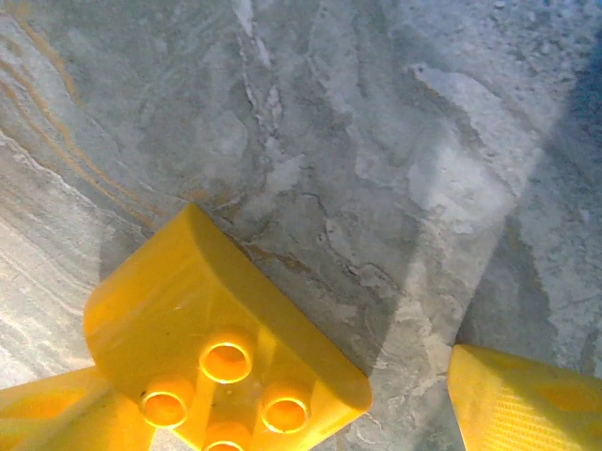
how far the surface at (229, 65) from the surface at (154, 182)
Reply in plain English. Straight-line distance, the surface at (229, 65) to the surface at (154, 182): 2.8 centimeters.
Give me the range from the camera to the surface at (78, 158). Reply in plain English. The surface at (78, 158) appears at a camera distance of 7.5 centimeters.
Work out how far the surface at (186, 349) is from the camera's viewpoint. Reply in plain English. The camera is separated from the surface at (186, 349) by 6.7 centimeters.
